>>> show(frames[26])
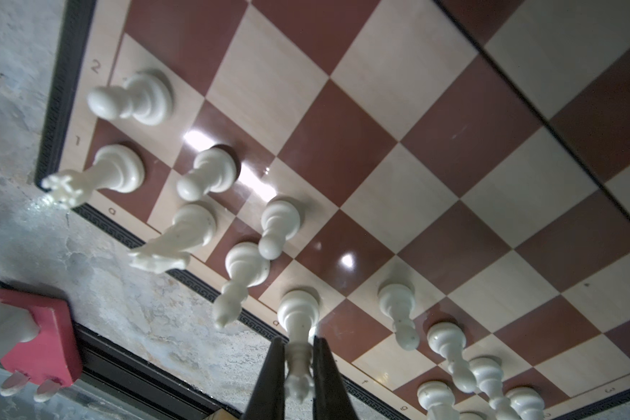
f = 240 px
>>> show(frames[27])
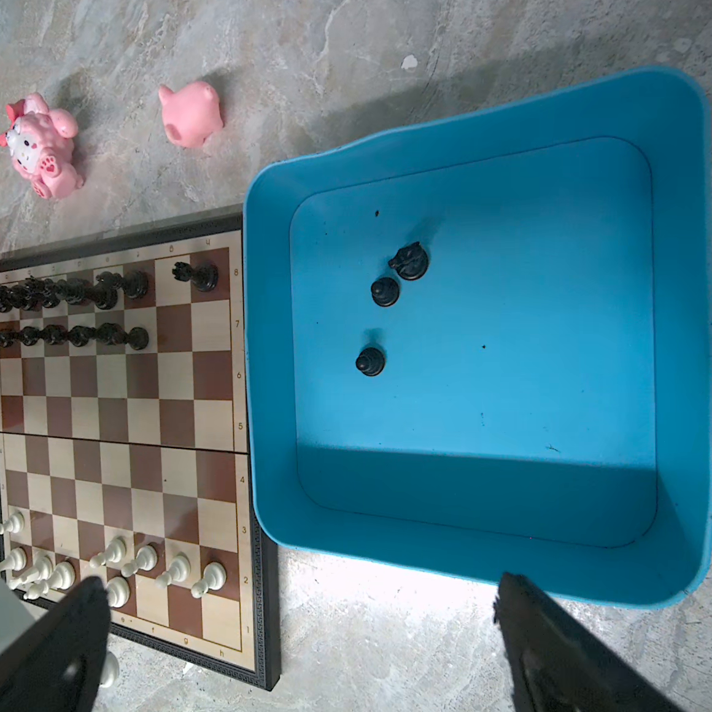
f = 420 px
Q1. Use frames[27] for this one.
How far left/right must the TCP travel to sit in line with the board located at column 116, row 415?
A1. 13.6 cm to the left

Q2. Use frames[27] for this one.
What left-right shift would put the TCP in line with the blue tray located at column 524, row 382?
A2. 11.6 cm to the right

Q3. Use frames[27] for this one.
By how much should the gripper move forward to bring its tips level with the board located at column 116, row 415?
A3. 20.3 cm

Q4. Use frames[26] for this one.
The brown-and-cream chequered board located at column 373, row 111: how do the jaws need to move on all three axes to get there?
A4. 2.6 cm to the right, 7.9 cm up and 2.5 cm forward

